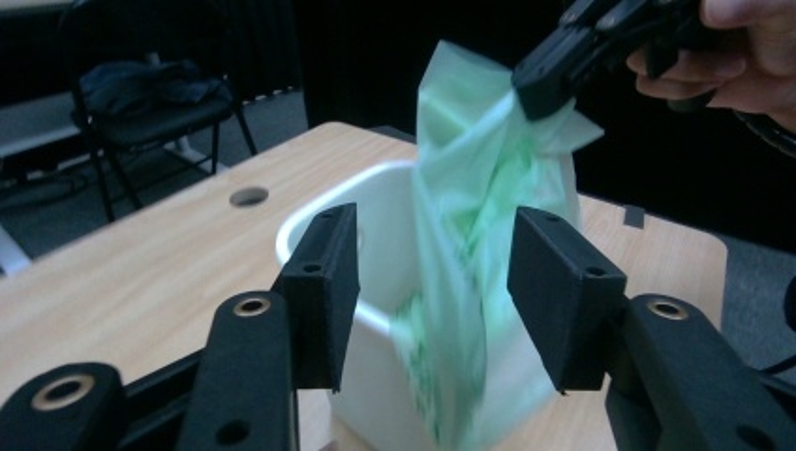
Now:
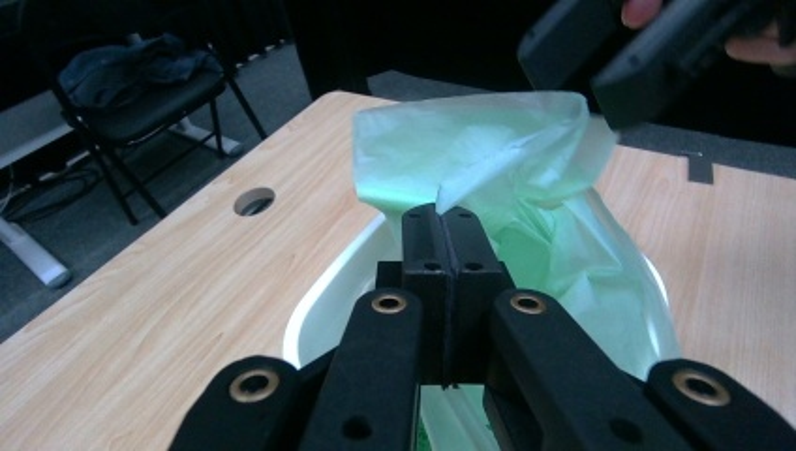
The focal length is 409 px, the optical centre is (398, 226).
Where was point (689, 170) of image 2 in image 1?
[626, 216]
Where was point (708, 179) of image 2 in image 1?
[640, 225]
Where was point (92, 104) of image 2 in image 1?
[104, 109]
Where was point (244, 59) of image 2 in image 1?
[252, 98]
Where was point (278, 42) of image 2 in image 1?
[286, 88]
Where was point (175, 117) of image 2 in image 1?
[180, 132]
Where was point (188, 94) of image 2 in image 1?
[196, 115]
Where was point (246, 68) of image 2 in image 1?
[252, 106]
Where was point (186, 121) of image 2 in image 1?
[186, 143]
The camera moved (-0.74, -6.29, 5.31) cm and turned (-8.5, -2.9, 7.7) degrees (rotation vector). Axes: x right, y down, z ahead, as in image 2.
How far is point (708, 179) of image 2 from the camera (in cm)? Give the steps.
In image 1: (640, 225)
Lens distortion: small
With the camera's turn undone = (640, 225) rotated by (8.5, 2.9, -7.7) degrees = (667, 127)
Disparity in y = 127 − 179 = -52 px
Pixels from centre = 127 − 226 = -99 px
Depth = (focal length × move down − pixels from centre × move ahead) ÷ disparity = (409 × (-6.29) − (-99) × 5.31) ÷ (-52) = (-2572.61 − (-525.69)) ÷ (-52) = -2046.92 ÷ (-52) = 39.4 cm
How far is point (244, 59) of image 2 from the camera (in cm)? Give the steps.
In image 1: (252, 98)
Lens distortion: small
With the camera's turn undone = (252, 98) rotated by (8.5, 2.9, -7.7) degrees = (247, 52)
Disparity in y = 52 − 59 = -7 px, too small to triangulate
Depth by eye ≈ 227.5 cm
